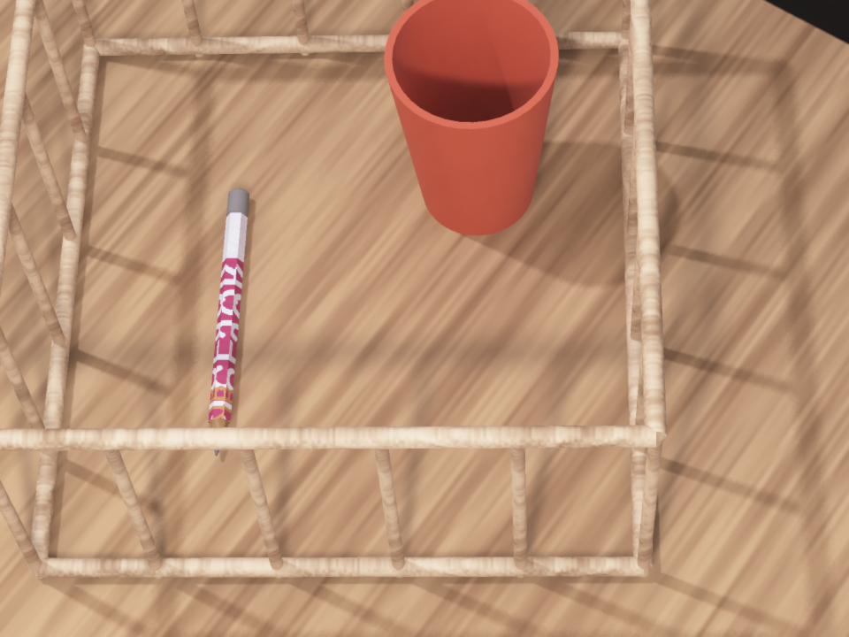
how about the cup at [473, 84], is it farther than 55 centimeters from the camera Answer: yes
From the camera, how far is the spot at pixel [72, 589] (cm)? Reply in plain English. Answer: I'd estimate 87.6 centimeters.
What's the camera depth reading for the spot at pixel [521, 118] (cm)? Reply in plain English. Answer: The spot at pixel [521, 118] sits about 85.9 centimeters away.
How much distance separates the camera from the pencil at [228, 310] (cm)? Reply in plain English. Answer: Approximately 92.2 centimeters.
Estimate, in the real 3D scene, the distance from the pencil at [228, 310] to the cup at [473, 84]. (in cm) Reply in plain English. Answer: approx 13.5 centimeters
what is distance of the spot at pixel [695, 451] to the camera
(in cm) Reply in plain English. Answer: Around 89.1 centimeters.
